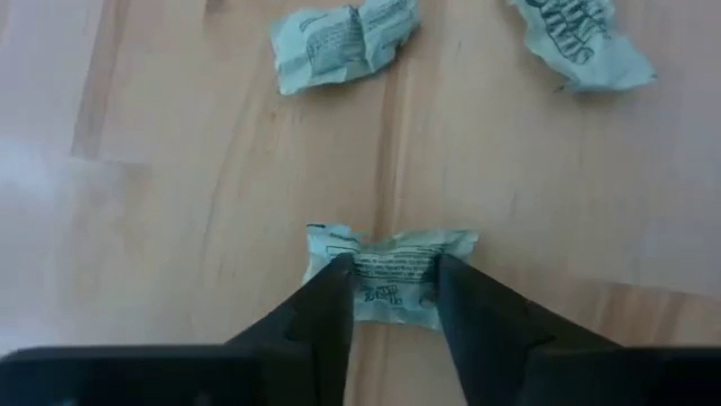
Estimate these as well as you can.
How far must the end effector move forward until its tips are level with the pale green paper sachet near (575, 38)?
2.4 cm
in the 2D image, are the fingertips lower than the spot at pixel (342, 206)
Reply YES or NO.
YES
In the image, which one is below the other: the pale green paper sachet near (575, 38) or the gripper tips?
the gripper tips
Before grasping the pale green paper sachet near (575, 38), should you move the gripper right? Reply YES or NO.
YES
